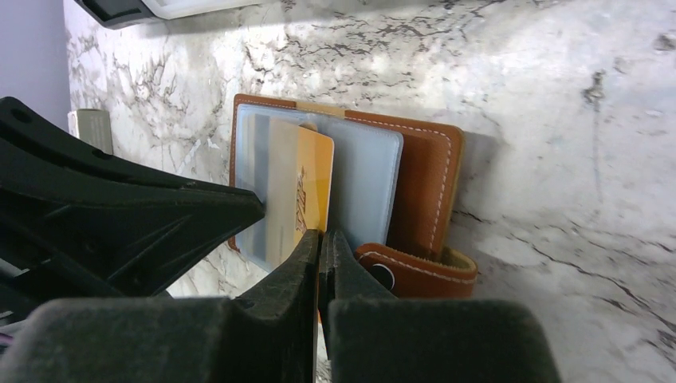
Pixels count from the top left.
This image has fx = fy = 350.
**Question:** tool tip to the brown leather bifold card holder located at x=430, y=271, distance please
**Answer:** 55 mm

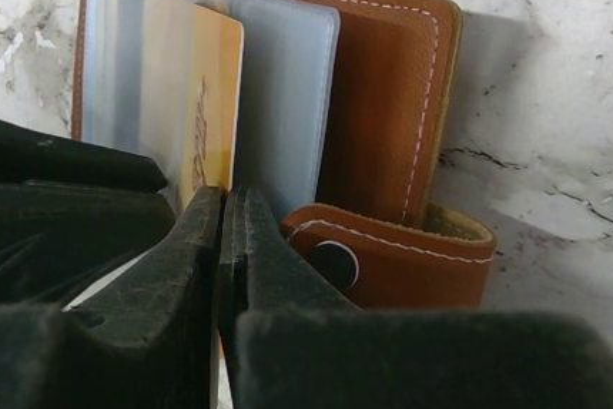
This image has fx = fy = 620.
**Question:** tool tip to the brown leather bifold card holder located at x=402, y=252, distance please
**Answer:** 51 mm

